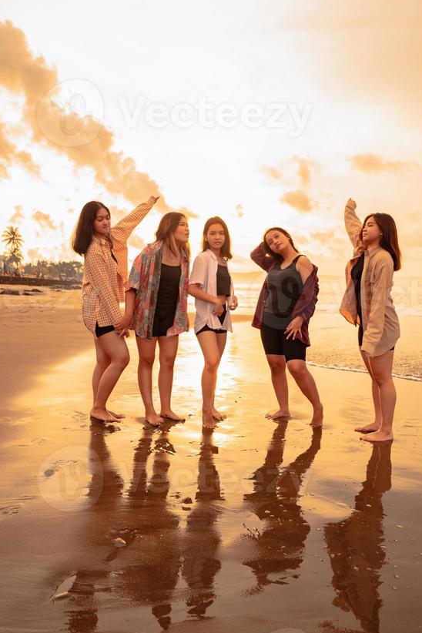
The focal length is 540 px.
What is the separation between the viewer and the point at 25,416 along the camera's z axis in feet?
17.1

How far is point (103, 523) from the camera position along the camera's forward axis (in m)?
2.89

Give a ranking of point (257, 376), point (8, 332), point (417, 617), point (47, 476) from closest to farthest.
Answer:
point (417, 617) < point (47, 476) < point (257, 376) < point (8, 332)

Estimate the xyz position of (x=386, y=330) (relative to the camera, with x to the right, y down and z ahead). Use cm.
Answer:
(162, 13, 503)

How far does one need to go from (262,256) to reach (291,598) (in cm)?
410

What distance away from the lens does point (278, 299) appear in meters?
5.60

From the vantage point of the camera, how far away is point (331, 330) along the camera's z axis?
51.6 feet

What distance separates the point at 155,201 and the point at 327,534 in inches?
153

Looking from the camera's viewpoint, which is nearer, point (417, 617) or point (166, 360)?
point (417, 617)

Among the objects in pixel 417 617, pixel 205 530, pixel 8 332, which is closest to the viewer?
pixel 417 617

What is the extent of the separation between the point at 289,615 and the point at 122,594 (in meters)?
0.66

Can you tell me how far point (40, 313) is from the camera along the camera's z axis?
67.9ft

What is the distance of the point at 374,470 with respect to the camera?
3.90 metres

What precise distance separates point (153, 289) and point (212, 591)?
3.49 m

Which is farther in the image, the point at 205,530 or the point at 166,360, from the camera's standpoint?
the point at 166,360

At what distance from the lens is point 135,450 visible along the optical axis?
14.0 feet

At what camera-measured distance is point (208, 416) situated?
5158 mm

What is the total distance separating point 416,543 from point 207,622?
1.25 m

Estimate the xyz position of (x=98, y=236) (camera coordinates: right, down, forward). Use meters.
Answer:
(-1.12, -0.79, 5.38)

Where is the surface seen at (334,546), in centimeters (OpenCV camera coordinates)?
(60, 112, 267)

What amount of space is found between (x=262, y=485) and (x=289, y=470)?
1.29 ft

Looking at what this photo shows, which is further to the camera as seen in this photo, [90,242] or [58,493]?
[90,242]

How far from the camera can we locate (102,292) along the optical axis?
207 inches
